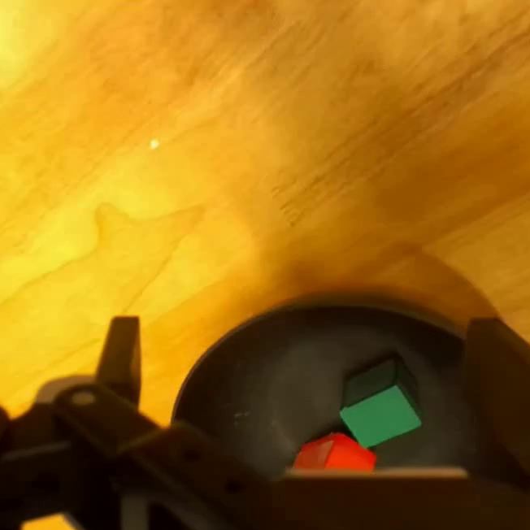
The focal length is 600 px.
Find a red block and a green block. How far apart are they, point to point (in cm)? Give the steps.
Red block: at (337, 453), depth ≈ 30.5 cm
Green block: at (380, 415), depth ≈ 28.5 cm
Offset in the image plane ≈ 2.8 cm
Depth offset = 30.5 - 28.5 = 2.0 cm
Distance = √(offset in the image plane² + depth offset²) = √(2.8² + 2.0²) = 3.4 cm
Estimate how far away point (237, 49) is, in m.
0.285
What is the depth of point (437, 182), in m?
0.277
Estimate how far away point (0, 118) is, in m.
0.336
